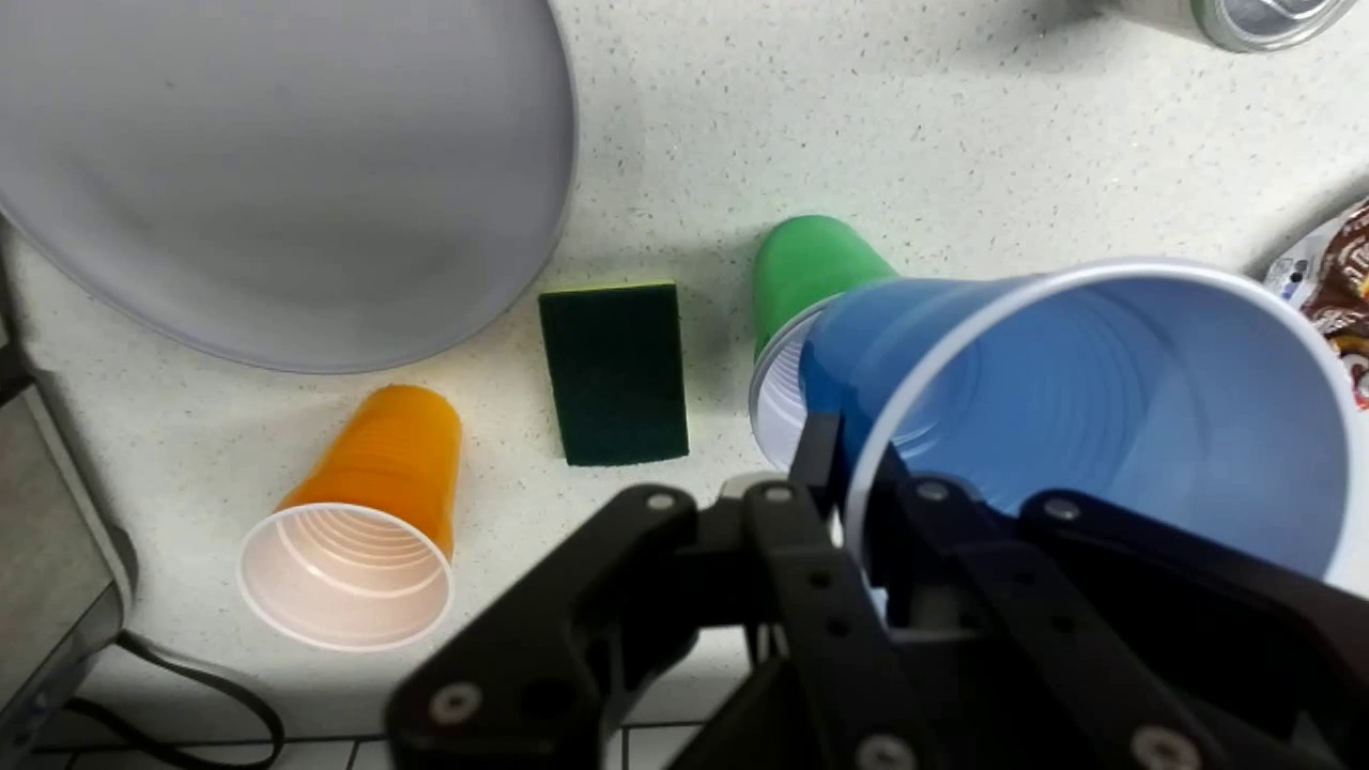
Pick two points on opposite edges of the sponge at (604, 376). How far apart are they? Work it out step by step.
Real size ≈ 6.9 cm
Opposite edges: (552, 381), (682, 370)
Size in pixels = √((682 − 552)² + (381 − 370)²) = 130 px
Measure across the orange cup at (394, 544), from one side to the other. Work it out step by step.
Real size ≈ 8.7 cm
Opposite edges: (311, 472), (452, 595)
Size in pixels = √((452 − 311)² + (595 − 472)²) = 187 px
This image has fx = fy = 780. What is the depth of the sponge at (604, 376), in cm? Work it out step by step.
Depth = focal length × real size ÷ size in pixels = 780 × 6.9 ÷ 130 = 41.4 cm
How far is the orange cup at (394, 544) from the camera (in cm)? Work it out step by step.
Depth = focal length × real size ÷ size in pixels = 780 × 8.7 ÷ 187 = 36.3 cm
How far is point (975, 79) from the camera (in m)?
0.36
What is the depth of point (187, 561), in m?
0.51
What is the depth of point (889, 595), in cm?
13.4
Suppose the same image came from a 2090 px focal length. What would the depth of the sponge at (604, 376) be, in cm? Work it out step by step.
Depth = focal length × real size ÷ size in pixels = 2090 × 6.9 ÷ 130 = 110.9 cm
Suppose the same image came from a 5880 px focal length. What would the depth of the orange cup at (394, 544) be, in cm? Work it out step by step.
Depth = focal length × real size ÷ size in pixels = 5880 × 8.7 ÷ 187 = 273.6 cm
